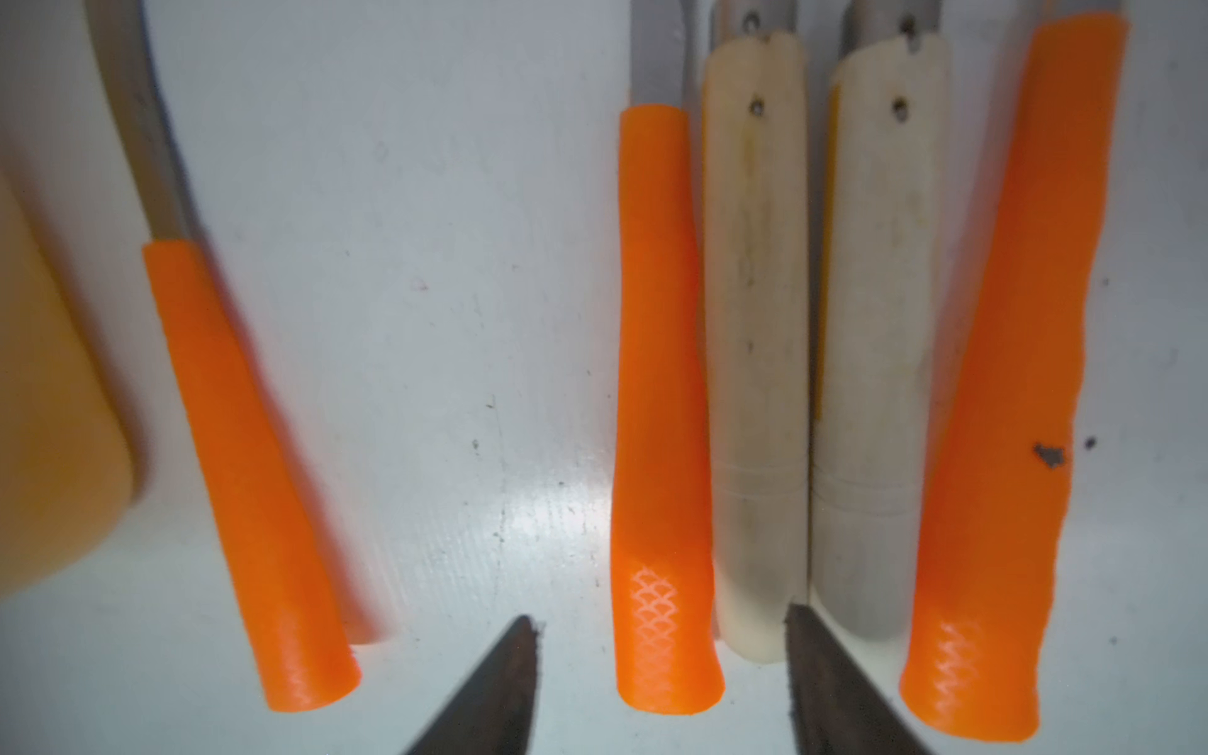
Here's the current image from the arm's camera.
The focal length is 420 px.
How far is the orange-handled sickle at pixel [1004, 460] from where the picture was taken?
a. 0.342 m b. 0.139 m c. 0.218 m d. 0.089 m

d.

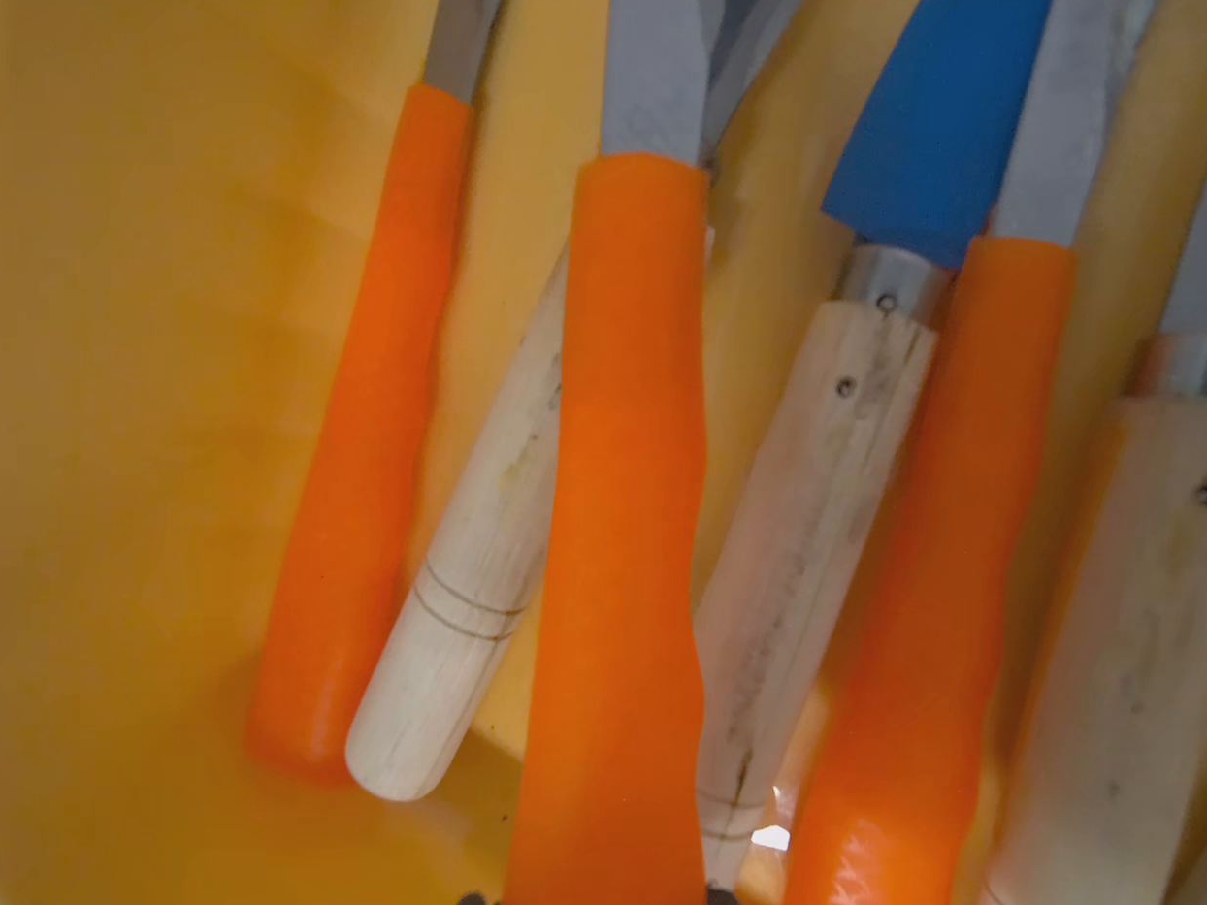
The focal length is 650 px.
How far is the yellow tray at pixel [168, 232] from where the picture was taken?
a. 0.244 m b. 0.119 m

b.

